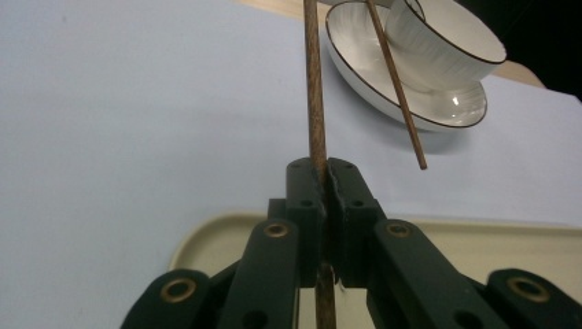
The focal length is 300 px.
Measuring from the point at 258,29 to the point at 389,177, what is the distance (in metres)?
0.184

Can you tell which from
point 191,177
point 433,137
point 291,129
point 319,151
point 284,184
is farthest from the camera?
point 433,137

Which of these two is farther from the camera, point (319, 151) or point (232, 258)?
point (232, 258)

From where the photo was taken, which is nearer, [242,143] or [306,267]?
[306,267]

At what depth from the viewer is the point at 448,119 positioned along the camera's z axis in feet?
0.953

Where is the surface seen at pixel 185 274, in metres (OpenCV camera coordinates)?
(-0.021, 0.022, 0.060)

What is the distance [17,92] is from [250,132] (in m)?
0.136

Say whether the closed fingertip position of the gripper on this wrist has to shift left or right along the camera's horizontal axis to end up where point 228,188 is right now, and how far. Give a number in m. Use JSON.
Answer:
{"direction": "left", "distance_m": 0.048}

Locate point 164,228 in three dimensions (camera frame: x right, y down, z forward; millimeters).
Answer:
(-66, 33, 155)

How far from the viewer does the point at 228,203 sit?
6.91 inches

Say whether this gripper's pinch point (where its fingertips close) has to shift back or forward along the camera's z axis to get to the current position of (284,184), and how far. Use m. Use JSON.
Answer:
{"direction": "forward", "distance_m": 0.084}

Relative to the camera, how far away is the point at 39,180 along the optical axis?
0.484 feet

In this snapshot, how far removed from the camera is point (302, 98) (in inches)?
9.87

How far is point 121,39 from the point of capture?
0.716 feet

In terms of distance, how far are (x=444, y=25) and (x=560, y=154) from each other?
21.6 cm

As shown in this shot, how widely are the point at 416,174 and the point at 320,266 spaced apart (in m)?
0.187

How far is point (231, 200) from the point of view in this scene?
0.581 ft

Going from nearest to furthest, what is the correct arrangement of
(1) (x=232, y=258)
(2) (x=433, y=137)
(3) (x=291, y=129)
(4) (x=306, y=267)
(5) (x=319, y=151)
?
(4) (x=306, y=267) < (5) (x=319, y=151) < (1) (x=232, y=258) < (3) (x=291, y=129) < (2) (x=433, y=137)

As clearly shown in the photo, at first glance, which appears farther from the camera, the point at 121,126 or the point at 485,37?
the point at 485,37

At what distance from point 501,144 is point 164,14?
1.179ft

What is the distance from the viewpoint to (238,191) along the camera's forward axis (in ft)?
0.598

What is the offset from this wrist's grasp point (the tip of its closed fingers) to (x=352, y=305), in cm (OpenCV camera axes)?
(2.4, 7.0, 4.9)

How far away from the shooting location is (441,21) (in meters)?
0.309

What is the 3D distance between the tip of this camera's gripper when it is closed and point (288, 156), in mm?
99

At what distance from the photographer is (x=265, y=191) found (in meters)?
0.189

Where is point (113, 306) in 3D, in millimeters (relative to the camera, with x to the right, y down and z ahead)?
(-78, 62, 129)
